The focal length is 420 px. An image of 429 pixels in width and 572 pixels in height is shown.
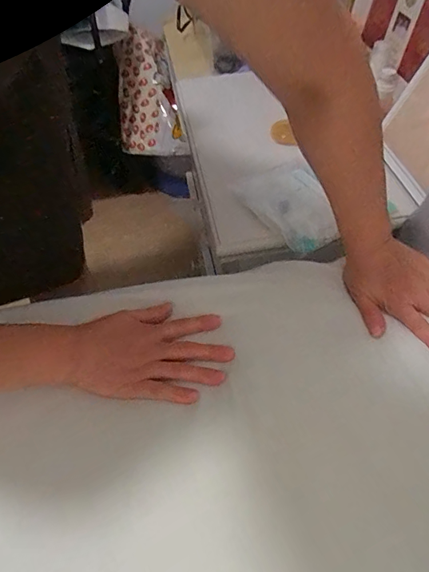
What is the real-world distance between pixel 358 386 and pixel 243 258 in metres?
0.217

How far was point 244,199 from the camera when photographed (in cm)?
59.7

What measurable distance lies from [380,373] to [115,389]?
25.8 centimetres

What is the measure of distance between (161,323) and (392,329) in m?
0.244

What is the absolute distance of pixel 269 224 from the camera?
0.556 metres

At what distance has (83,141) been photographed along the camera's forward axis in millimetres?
1176

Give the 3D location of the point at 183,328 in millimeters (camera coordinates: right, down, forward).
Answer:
(-34, 46, 460)

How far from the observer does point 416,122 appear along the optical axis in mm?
585

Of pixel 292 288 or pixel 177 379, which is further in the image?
pixel 292 288

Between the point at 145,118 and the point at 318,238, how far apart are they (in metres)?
0.797

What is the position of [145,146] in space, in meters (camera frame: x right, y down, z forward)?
(-0.189, -0.381, 1.162)

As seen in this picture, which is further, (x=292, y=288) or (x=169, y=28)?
(x=169, y=28)

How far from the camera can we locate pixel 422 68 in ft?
1.964

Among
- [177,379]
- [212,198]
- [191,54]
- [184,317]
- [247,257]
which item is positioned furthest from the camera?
[191,54]

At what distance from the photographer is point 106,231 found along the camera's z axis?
120.8 cm

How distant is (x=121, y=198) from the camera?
49.65 inches

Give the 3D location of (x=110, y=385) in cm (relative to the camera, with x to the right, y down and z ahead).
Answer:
(-9.9, 9.5, 40.4)

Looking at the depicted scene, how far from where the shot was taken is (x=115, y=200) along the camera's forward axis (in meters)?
1.247

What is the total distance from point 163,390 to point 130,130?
3.068ft

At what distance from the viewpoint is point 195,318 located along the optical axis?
1.543ft

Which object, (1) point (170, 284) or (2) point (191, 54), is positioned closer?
(1) point (170, 284)

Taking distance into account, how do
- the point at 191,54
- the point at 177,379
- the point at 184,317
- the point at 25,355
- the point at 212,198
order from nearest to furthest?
the point at 25,355 → the point at 177,379 → the point at 184,317 → the point at 212,198 → the point at 191,54

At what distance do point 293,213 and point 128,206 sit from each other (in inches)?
31.97
